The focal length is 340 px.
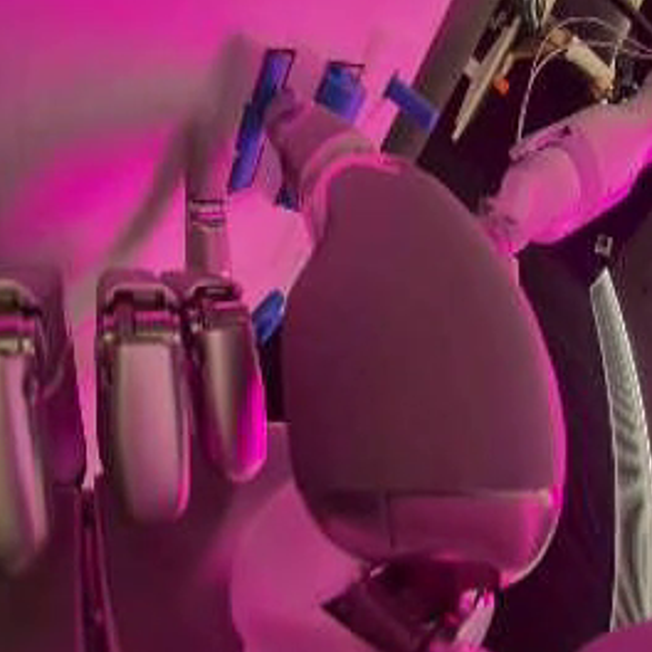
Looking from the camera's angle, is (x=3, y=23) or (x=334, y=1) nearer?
(x=3, y=23)

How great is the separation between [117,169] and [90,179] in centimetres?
1.0

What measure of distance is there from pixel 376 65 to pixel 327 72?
0.107 meters

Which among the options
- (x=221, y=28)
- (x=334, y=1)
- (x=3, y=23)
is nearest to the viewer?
(x=3, y=23)

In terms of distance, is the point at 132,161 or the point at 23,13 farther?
the point at 132,161

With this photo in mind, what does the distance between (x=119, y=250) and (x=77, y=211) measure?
0.096 feet

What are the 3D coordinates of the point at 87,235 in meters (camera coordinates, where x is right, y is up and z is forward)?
(-0.082, 0.022, 0.093)

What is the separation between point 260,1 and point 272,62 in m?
0.019

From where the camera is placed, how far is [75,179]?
7.5cm

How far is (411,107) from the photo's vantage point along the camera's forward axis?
0.751 feet

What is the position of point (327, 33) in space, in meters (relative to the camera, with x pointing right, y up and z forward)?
(0.005, 0.113, 0.136)

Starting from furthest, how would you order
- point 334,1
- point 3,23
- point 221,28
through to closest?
1. point 334,1
2. point 221,28
3. point 3,23

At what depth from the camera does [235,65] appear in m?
0.103

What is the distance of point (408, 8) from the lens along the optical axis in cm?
19.5

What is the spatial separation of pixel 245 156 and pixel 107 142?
0.205 ft

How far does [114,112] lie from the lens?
2.90 inches

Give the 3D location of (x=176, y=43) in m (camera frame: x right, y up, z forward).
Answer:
(-0.043, 0.067, 0.076)

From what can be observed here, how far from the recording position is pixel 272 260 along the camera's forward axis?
0.914 ft

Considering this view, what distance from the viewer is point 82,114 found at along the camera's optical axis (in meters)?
0.065

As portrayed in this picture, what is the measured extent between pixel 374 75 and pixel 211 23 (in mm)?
167

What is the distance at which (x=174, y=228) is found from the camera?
0.441 ft

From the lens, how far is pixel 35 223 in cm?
7.1
